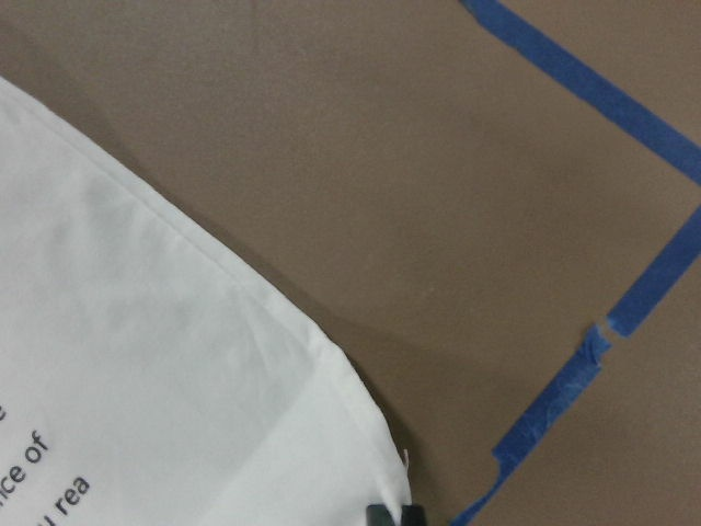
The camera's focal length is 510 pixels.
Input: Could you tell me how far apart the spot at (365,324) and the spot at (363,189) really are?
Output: 0.049 meters.
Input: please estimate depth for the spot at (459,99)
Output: 0.178 meters.
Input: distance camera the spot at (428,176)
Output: 0.180 meters.
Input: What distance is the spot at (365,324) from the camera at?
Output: 0.183 meters.
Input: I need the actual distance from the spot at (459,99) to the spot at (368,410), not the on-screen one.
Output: 0.113 meters.
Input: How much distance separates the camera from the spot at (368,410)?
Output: 0.174 meters.
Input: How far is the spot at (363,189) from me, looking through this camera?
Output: 0.183 meters.
